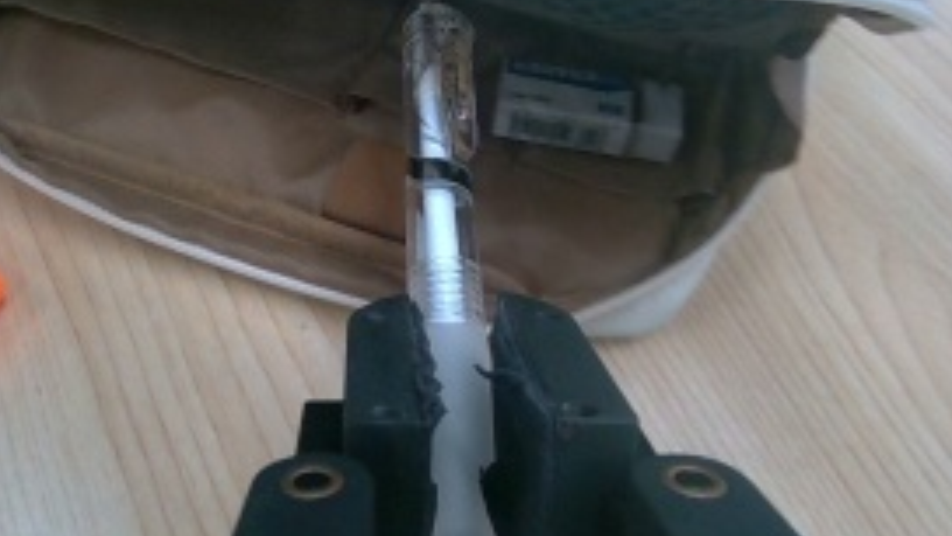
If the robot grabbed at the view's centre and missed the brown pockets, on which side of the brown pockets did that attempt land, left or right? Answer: right
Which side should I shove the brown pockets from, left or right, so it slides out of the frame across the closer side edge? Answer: right
